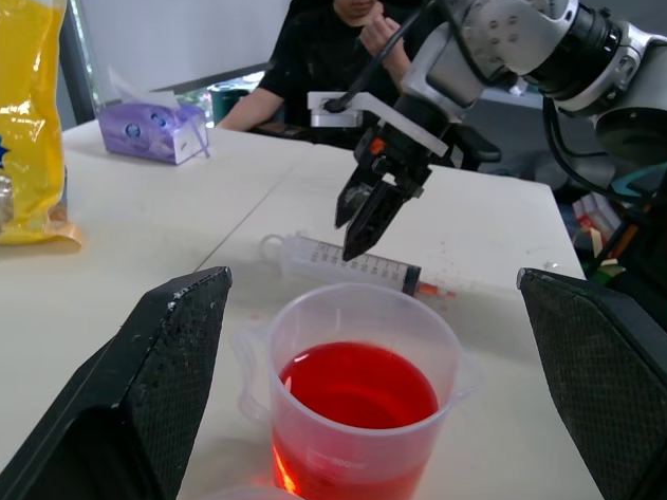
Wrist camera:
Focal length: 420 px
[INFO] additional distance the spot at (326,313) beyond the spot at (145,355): 0.17 m
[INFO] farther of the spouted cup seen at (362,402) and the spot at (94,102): the spot at (94,102)
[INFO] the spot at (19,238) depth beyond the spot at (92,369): 0.32 m
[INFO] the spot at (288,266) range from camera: 0.39 m
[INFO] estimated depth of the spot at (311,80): 1.11 m
